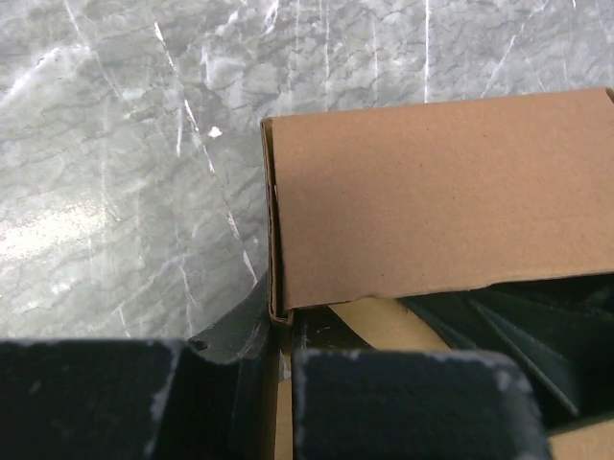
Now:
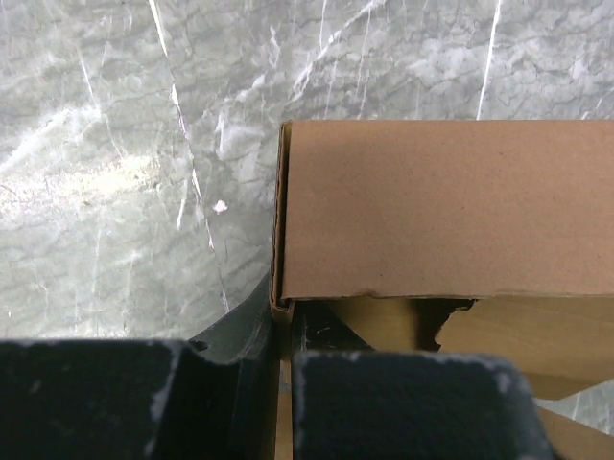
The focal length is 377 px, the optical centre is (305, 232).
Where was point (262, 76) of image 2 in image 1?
[235, 12]
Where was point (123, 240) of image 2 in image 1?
[127, 169]
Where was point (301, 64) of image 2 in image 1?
[269, 1]
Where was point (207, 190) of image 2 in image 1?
[201, 117]
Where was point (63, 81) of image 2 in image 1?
[50, 21]
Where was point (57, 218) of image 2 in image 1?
[59, 152]
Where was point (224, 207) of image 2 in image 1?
[219, 133]
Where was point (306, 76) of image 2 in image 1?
[274, 11]
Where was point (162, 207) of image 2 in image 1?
[161, 136]
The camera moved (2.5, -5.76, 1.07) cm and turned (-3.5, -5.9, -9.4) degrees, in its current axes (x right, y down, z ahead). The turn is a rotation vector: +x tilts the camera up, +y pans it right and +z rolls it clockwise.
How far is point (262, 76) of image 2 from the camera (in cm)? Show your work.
In image 1: (235, 12)
Lens distortion: small
Without the rotation = (235, 12) rotated by (3.5, 5.9, 9.4) degrees = (312, -23)
Parallax in y = -23 - 76 = -99 px
Pixels from centre = -23 - 232 = -255 px
Depth = (focal length · move down - pixels from centre · move ahead) / parallax = (377 · (-5.76) - (-255) · 1.07) / (-99) = (-2171.52 - (-272.85)) / (-99) = -1898.67 / (-99) = 19.2 cm
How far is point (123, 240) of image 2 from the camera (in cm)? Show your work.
In image 1: (127, 169)
Lens distortion: small
Without the rotation = (127, 169) rotated by (3.5, 5.9, 9.4) degrees = (184, 124)
Parallax in y = 124 - 240 = -116 px
Pixels from centre = 124 - 232 = -108 px
Depth = (focal length · move down - pixels from centre · move ahead) / parallax = (377 · (-5.76) - (-108) · 1.07) / (-116) = (-2171.52 - (-115.56)) / (-116) = -2055.96 / (-116) = 17.7 cm
